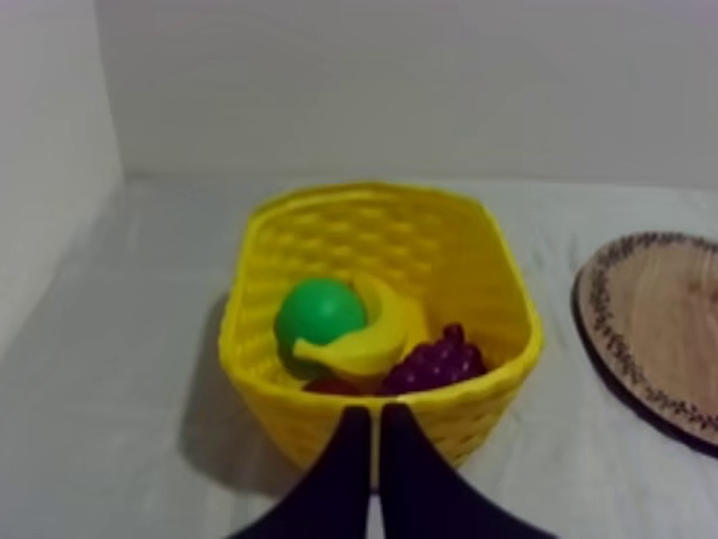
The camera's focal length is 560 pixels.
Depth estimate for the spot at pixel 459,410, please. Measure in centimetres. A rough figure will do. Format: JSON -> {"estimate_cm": 29}
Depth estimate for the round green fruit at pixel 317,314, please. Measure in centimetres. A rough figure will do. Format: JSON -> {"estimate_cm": 40}
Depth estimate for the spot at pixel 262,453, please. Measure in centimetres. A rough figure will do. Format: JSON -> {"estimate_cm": 37}
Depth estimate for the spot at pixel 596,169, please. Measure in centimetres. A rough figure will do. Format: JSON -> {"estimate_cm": 68}
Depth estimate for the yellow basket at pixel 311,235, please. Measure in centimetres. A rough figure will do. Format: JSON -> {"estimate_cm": 46}
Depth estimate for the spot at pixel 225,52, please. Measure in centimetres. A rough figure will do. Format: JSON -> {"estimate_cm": 62}
